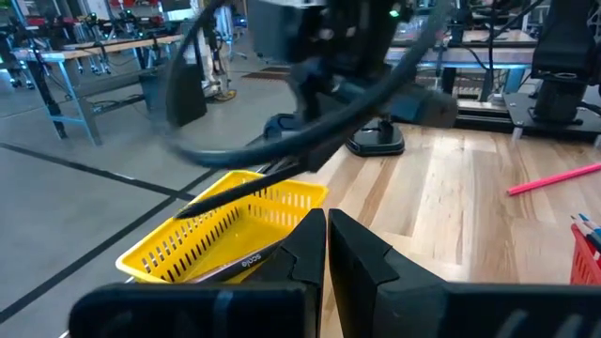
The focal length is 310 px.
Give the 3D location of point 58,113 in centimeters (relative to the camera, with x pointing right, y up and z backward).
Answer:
(-246.3, 59.0, -303.6)

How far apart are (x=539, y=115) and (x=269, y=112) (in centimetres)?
309.2

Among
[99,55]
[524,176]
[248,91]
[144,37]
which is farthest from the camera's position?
[248,91]

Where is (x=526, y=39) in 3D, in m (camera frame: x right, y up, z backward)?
(1.075, 0.633, -1.444)

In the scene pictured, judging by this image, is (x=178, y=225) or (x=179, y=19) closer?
(x=178, y=225)

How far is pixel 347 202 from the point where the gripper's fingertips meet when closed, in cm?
26.0

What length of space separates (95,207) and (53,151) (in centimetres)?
136.6

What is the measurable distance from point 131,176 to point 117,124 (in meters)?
1.433

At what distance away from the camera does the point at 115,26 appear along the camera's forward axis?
3.385 m

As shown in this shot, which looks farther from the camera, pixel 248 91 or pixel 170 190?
pixel 248 91

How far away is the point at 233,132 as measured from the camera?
115.92 inches

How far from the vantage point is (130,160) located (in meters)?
2.532

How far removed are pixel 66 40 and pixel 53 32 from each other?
124 millimetres

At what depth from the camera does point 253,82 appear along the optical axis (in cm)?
485.9

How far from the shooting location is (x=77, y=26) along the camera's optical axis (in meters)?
3.189

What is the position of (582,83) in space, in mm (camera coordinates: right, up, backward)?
(422, 133, -453)

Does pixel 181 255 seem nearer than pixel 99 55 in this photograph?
Yes

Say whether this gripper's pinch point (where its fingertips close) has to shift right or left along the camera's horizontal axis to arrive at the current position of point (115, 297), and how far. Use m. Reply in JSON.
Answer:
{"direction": "left", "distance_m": 0.031}

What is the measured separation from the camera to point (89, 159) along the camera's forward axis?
259.7cm

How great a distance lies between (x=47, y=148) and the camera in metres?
2.872

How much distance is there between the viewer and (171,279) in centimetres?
25.8

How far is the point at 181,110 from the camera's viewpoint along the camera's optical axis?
3.158 metres

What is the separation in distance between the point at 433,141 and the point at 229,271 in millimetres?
396

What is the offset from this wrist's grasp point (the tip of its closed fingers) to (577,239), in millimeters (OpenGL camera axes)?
(186, -30, -105)

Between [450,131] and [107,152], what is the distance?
9.684 ft

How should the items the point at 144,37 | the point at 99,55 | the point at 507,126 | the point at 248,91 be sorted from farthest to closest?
the point at 248,91 → the point at 144,37 → the point at 99,55 → the point at 507,126

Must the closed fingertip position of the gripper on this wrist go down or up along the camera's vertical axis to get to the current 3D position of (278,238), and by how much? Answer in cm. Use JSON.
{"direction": "down", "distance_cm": 4.9}
